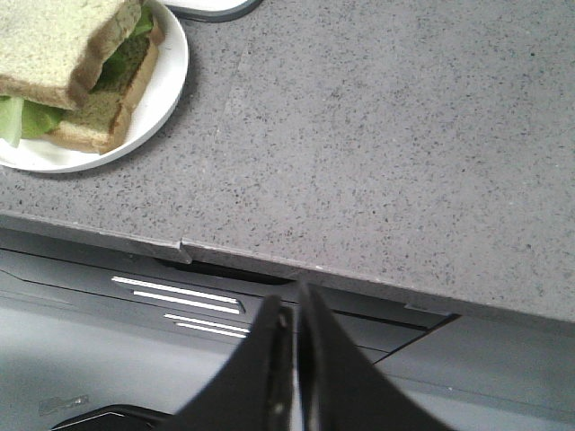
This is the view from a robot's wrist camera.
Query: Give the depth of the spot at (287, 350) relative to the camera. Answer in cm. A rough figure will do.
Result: 9
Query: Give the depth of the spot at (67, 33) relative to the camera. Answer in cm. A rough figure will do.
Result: 29
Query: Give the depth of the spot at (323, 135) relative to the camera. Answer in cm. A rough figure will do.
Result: 34
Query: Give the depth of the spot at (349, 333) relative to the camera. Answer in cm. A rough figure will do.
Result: 62
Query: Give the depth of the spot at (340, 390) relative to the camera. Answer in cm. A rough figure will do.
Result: 7
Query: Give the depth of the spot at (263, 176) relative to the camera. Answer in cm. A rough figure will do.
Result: 32
